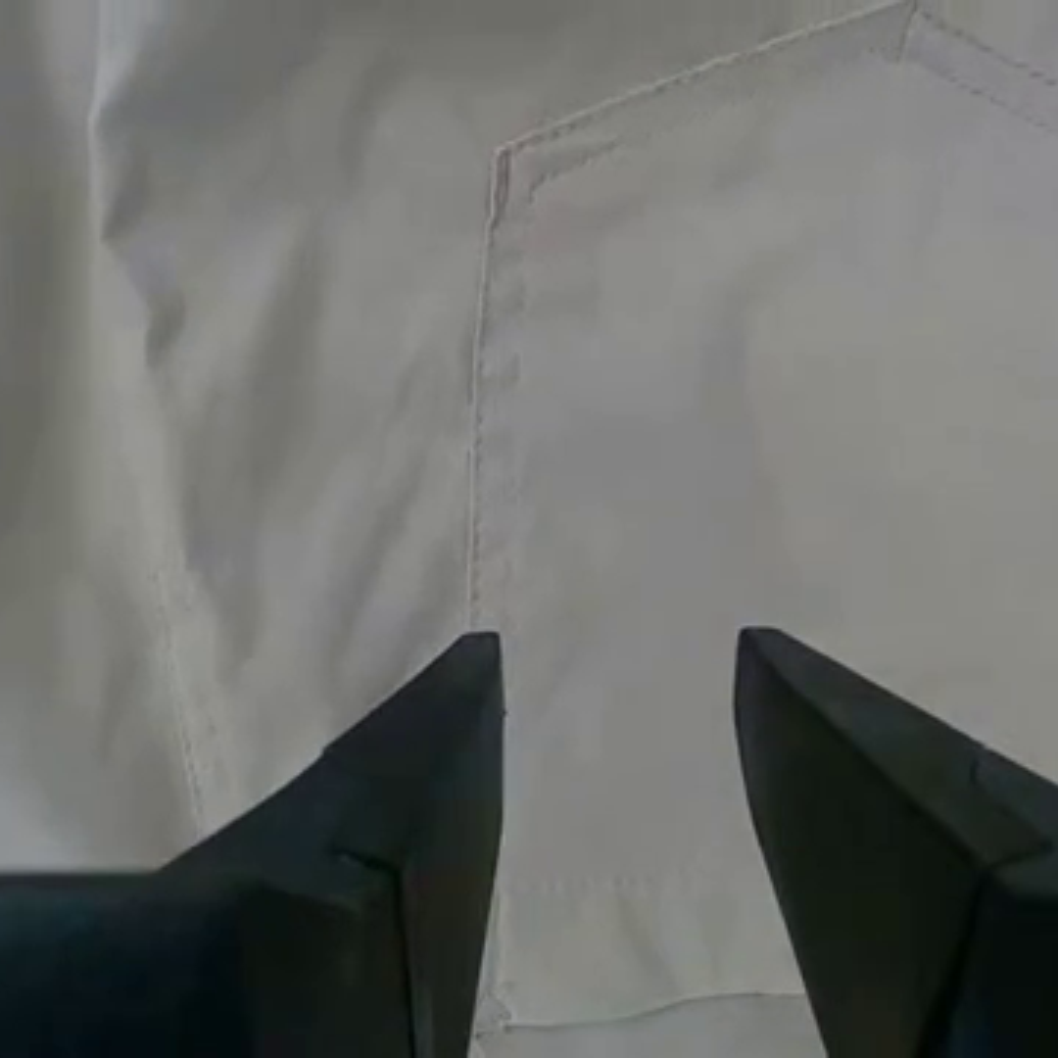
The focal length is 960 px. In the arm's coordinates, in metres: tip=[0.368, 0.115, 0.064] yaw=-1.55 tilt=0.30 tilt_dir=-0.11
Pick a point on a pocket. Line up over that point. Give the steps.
Pocket: pixel (859, 351)
Where the gripper would land: (567, 609)
Offset right in the picture: about 0.054 m
Offset up in the picture: about 0.048 m
Picture right, in the arm's axes = (cos(yaw), sin(yaw)) = (cos(-1.55), sin(-1.55)) = (0.021, -1.000)
Picture up, in the arm's axes = (-sin(yaw), cos(yaw)) = (1.000, 0.021)
Move = offset right * picture right + offset up * picture up = 0.054 * (0.021, -1.000) + 0.048 * (1.000, 0.021) = (0.049, -0.053) m
Goal = tip + move = (0.368, 0.115) + (0.049, -0.053) = (0.417, 0.062) m
Distance to move = sqrt(0.049^2 + (-0.053)^2) = 0.072 m
Lined up to begin with (within 0.02 m)? 0.072 >= 0.02, so no
